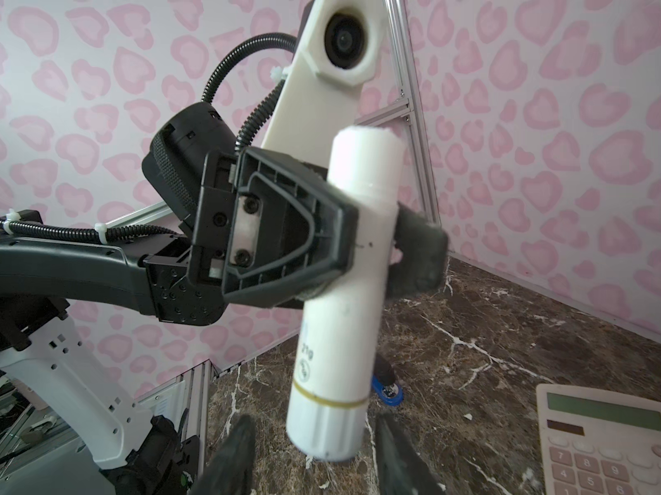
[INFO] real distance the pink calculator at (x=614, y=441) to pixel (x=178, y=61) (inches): 34
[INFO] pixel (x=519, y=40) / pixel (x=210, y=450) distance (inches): 34
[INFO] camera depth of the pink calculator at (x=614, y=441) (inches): 13
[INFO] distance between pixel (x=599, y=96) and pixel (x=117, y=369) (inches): 41
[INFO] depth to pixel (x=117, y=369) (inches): 25
